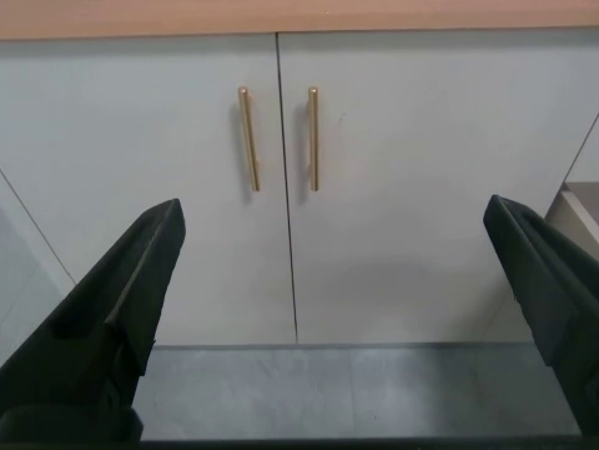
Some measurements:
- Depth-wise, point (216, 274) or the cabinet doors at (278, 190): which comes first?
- The cabinet doors at (278, 190).
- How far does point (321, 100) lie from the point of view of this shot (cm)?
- Around 48.1 centimetres.
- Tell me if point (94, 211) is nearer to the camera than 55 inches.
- Yes.
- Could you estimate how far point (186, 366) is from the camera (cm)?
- Around 94.7 centimetres.
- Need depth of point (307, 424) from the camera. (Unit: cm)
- Around 85.3 centimetres.
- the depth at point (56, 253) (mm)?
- Around 645 millimetres.
